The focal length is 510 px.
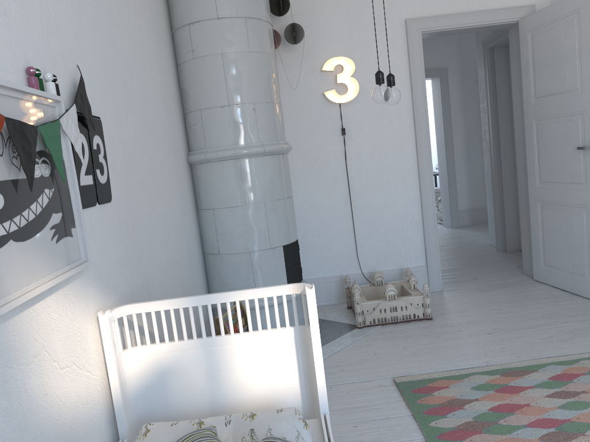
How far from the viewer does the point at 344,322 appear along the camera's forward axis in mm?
3691

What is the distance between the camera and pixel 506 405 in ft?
7.56

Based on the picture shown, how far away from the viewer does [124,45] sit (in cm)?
229

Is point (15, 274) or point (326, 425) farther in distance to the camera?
point (326, 425)

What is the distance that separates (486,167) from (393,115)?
2.05 m

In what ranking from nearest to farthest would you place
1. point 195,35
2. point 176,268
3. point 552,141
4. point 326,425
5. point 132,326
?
point 326,425 < point 132,326 < point 176,268 < point 195,35 < point 552,141

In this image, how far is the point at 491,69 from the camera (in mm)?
5092

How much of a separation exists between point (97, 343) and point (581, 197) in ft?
10.8

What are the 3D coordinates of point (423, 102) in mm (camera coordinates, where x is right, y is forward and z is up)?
(1007, 3995, 959)

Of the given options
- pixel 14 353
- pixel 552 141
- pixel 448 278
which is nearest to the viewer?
pixel 14 353

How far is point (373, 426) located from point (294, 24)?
9.02ft

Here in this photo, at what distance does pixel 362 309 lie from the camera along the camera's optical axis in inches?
139

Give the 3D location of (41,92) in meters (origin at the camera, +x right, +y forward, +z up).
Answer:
(-0.66, 1.33, 0.35)

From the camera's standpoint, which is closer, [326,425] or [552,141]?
[326,425]

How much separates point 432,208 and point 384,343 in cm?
137

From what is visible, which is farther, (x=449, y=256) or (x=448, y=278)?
(x=449, y=256)

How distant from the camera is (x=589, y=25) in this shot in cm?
324

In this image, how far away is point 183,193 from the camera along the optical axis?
3.25m

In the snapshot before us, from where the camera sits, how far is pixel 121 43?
88.3 inches

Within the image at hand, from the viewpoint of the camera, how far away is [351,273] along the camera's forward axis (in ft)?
13.8

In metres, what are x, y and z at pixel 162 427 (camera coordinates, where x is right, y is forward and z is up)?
(-0.39, 1.49, -0.59)

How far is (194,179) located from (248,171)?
1.44 ft

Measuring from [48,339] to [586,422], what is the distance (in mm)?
2063
